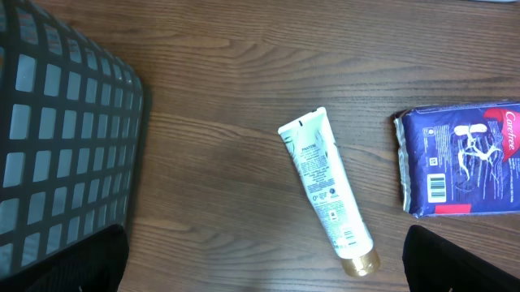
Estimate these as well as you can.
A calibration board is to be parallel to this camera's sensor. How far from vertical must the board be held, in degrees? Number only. 81
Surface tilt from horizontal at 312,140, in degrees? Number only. 28
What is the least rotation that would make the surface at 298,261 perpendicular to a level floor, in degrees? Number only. 90
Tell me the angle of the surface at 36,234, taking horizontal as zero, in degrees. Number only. 85
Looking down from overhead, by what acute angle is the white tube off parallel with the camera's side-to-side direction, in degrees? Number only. 66
